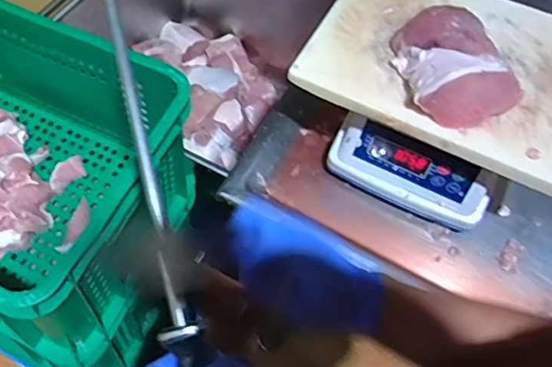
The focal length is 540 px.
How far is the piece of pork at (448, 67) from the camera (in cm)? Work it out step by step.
Edge pixels: (416, 14), (484, 121)
Real size ≈ 16.3 cm
Size in pixels = √((484 - 416)² + (121 - 14)²) = 127 px
Depth = focal length · real size / size in pixels = 540 · 16.3 / 127 = 69.3 cm
